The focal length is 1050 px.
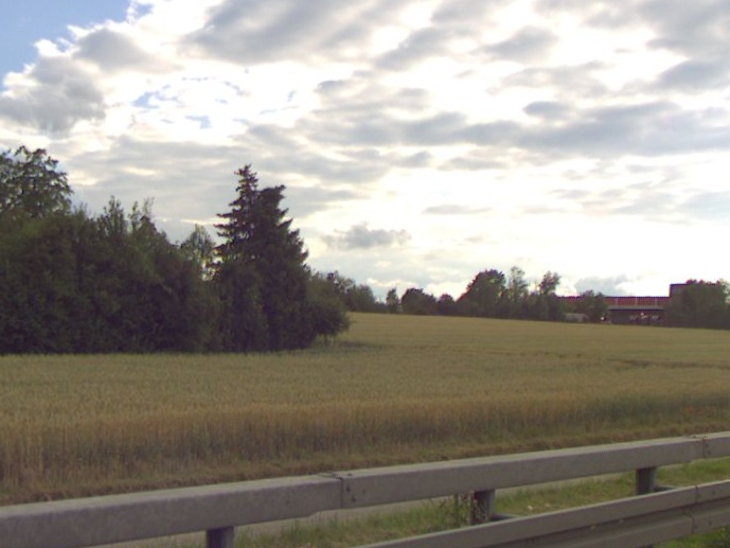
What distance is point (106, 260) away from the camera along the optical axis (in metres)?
43.9

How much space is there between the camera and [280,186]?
55354 millimetres

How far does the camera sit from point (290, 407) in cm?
1936

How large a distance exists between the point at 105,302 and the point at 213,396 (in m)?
23.6

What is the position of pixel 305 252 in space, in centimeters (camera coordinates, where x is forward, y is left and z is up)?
(5623, 322, 108)

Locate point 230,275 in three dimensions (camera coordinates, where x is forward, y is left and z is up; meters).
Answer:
(50.83, 6.54, -0.04)

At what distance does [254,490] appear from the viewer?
53.0 feet

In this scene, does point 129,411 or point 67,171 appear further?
point 67,171

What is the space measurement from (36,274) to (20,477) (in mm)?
27721

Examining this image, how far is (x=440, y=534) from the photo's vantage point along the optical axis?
1397cm

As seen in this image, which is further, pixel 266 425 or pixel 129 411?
pixel 266 425

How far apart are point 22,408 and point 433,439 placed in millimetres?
8700

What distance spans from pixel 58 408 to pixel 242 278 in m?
34.5

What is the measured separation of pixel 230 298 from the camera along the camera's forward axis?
165ft

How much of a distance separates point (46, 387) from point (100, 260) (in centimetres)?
2324

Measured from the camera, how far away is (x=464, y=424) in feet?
75.4

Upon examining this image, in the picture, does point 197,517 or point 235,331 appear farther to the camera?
point 235,331

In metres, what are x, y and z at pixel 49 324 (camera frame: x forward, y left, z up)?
(40.16, 12.41, -1.87)

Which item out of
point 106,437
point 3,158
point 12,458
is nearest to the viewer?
point 12,458

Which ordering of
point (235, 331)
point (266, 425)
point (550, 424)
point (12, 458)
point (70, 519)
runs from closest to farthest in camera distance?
point (70, 519) → point (12, 458) → point (266, 425) → point (550, 424) → point (235, 331)

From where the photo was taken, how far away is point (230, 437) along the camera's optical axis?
18.0 metres

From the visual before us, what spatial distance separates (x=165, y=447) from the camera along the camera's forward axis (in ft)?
54.9

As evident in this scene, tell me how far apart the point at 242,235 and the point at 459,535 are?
43.8 meters
